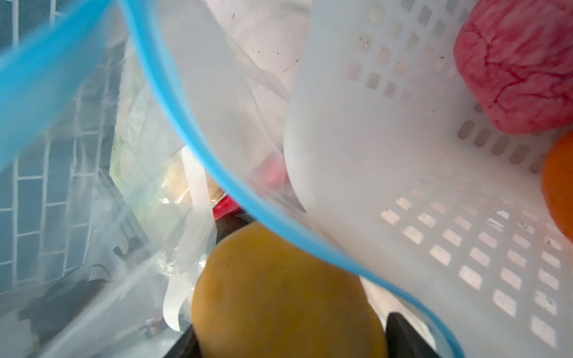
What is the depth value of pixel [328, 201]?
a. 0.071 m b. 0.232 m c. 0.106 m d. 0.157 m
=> c.
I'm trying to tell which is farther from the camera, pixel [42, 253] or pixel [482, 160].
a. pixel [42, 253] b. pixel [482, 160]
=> a.
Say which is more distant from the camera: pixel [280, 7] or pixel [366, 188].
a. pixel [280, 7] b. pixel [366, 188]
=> a.
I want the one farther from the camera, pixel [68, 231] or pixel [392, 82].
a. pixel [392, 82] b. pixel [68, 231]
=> b.
